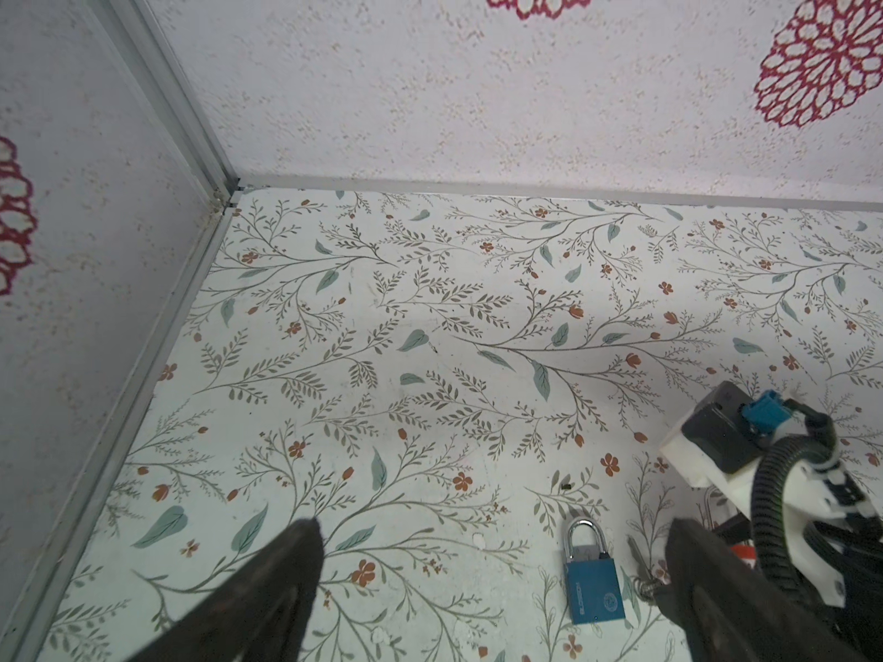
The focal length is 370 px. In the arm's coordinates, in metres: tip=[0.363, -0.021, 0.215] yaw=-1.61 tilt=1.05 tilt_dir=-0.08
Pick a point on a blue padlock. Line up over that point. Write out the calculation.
Blue padlock: at (594, 591)
Where the gripper would land: (468, 572)
Error right in the image: about 0.089 m
Error up in the image: about -0.012 m
Image right, in the arm's axes = (cos(yaw), sin(yaw)) = (cos(-1.61), sin(-1.61)) = (-0.039, -0.999)
Image up, in the arm's axes = (-sin(yaw), cos(yaw)) = (0.999, -0.039)
Move = error right * image right + error up * image up = 0.089 * (-0.039, -0.999) + (-0.012) * (0.999, -0.039) = (-0.015, -0.088) m
New position = tip + move = (0.363, -0.021) + (-0.015, -0.088) = (0.348, -0.109) m
Distance to move = sqrt((-0.015)^2 + (-0.088)^2) = 0.089 m
Lined up before the move (within 0.02 m)? 0.089 >= 0.02, so no
